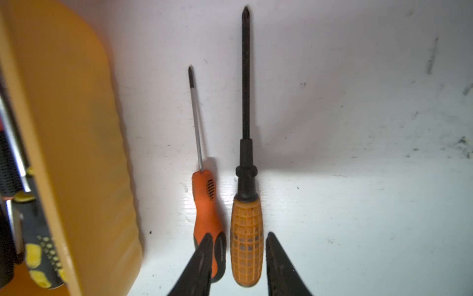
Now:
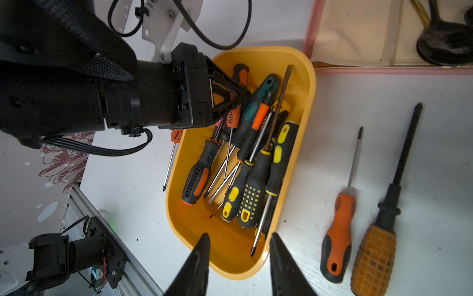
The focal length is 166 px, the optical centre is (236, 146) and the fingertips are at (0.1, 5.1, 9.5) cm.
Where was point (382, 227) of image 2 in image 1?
[243, 200]
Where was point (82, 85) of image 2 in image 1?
out of view
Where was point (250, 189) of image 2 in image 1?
[46, 241]
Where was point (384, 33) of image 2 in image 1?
out of view
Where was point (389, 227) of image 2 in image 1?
[249, 196]
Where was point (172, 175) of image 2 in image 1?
out of view
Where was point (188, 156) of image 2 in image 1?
out of view
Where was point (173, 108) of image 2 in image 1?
out of view
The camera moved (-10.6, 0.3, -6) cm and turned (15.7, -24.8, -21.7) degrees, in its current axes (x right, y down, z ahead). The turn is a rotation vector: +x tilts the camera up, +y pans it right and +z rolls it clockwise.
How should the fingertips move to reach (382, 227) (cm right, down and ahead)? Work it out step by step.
In image 1: (243, 200)
Lens distortion: small
Without the rotation = (243, 200) rotated by (-15.7, 24.8, 21.7) degrees = (289, 279)
Parallax in x = 289 − 382 = -93 px
Pixels from centre = 289 − 236 = 53 px
Depth = (focal length × move right − pixels from centre × move ahead) / parallax = (166 × (-10.6) − 53 × (-6)) / (-93) = (-1759.6 − (-318)) / (-93) = -1441.6 / (-93) = 15.5 cm
Right of the camera ≈ 13.6 cm
Down from the camera ≈ 7.1 cm
From the fingertips = (right, down, depth) − fingertips = (13.6, 7.1, 15.5) − (0.1, 5.1, 9.5) = (13.5, 2.0, 6.0) cm
Between the fingers? no
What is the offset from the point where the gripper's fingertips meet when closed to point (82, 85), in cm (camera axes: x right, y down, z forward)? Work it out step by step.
In image 1: out of view, so can't triangulate
Estimated depth ≈ 10.0 cm
Right of the camera ≈ -9.3 cm
Down from the camera ≈ -3.5 cm
From the fingertips = (right, down, depth) − fingertips = (-9.3, -3.5, 10.0) − (0.1, 5.1, 9.5) = (-9.4, -8.6, 0.5) cm
Between the fingers? no
